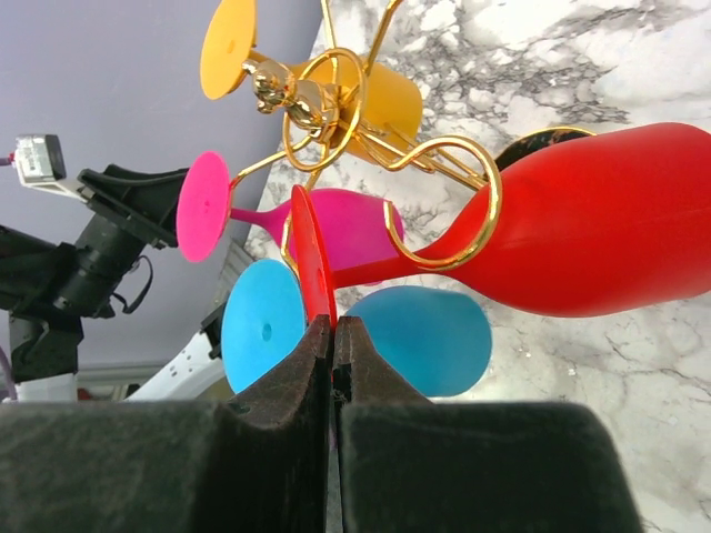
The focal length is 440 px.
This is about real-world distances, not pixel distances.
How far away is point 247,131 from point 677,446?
74.9 cm

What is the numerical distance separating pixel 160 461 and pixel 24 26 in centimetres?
73.9

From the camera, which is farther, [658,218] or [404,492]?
[658,218]

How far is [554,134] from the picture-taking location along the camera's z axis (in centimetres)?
41.8

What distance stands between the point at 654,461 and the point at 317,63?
1.292ft

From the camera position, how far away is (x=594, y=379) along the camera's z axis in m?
0.39

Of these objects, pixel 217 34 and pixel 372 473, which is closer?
pixel 372 473

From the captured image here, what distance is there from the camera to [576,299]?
0.559 feet

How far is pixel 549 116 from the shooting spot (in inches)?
17.42

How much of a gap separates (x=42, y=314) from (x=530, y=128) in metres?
0.53

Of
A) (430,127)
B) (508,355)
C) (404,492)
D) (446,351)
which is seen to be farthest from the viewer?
(430,127)

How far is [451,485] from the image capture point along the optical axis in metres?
0.03

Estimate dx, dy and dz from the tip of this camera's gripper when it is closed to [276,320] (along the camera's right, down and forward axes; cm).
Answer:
(-3.4, 0.8, 7.1)

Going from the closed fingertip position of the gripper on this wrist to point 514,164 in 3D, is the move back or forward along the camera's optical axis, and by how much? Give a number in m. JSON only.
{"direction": "forward", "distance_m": 0.038}

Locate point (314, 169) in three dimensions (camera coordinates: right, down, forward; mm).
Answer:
(-23, -53, 235)

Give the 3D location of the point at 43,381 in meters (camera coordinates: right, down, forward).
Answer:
(-0.333, 0.120, 0.459)

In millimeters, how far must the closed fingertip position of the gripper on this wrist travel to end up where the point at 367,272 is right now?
29

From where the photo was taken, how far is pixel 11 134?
590 mm

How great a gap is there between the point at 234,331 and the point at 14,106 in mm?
577

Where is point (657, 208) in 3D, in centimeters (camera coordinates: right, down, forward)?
(10.8, -2.2, 15.6)

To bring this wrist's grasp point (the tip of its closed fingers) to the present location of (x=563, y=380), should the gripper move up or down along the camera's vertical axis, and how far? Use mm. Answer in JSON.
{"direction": "down", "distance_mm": 87}

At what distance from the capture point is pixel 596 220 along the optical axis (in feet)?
0.52

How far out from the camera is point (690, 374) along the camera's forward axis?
1.117 feet

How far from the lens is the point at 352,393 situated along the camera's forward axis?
8.2cm

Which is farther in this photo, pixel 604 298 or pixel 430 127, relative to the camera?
pixel 430 127

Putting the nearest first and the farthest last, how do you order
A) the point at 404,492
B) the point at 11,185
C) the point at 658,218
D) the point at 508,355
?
1. the point at 404,492
2. the point at 658,218
3. the point at 508,355
4. the point at 11,185

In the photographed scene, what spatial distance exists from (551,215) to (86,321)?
835 mm
